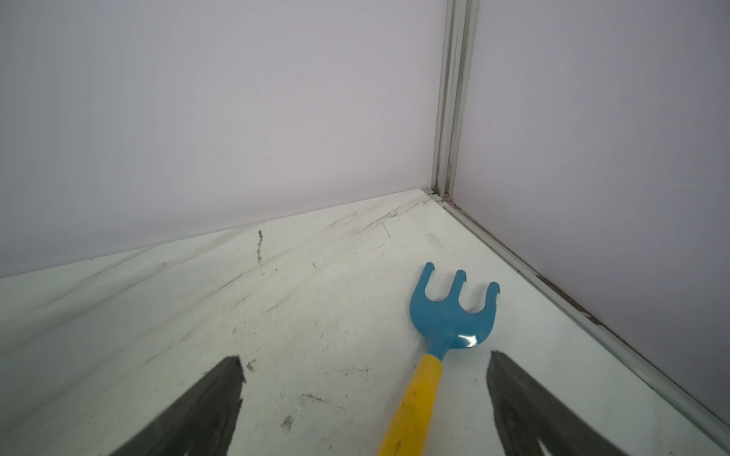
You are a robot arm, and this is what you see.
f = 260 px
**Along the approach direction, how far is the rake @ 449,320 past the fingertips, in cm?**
9.7 cm

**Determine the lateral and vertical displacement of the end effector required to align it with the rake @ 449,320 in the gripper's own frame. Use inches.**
right: 2.9 in, then down: 3.0 in

